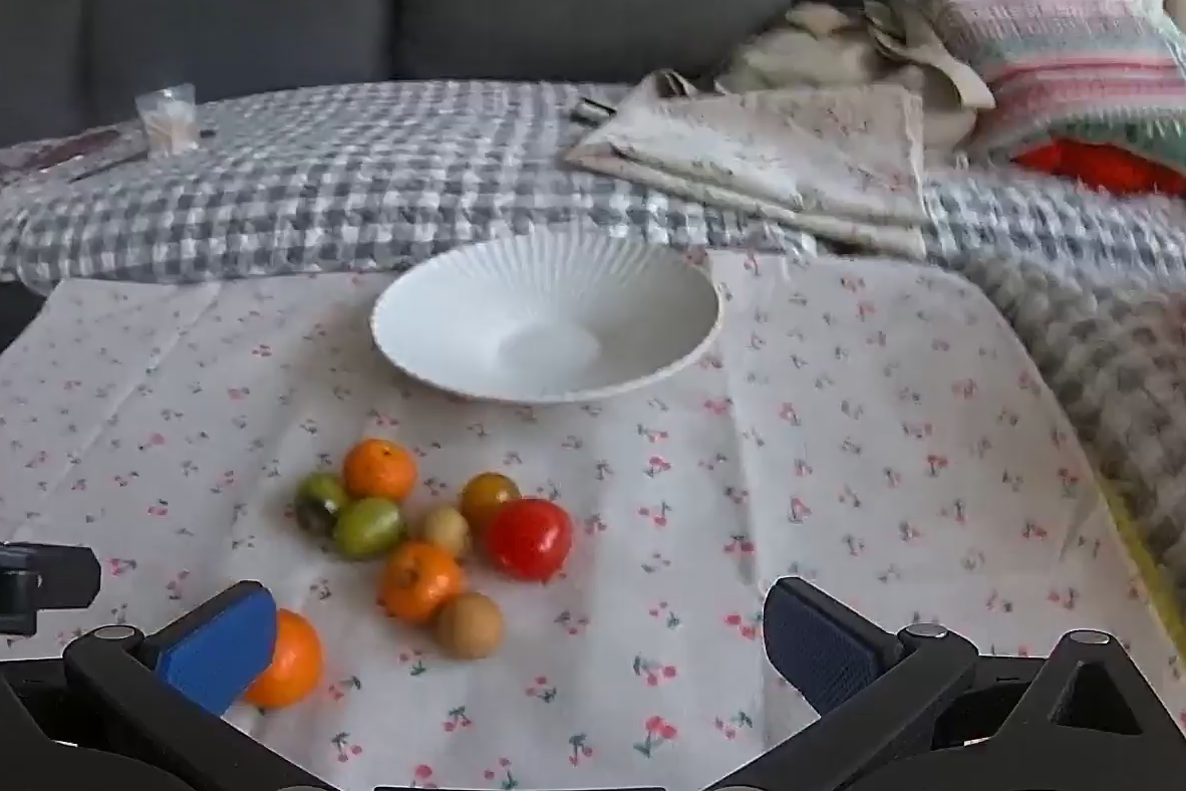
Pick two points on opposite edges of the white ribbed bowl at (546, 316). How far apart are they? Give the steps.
True size: about 20.2 cm
Edge pixels: (371, 322), (720, 311)
Apparent size = sqrt((720 - 371)^2 + (322 - 311)^2) = 349 px
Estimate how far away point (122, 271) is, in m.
0.587
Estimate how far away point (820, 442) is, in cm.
37.9
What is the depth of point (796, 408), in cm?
40.6
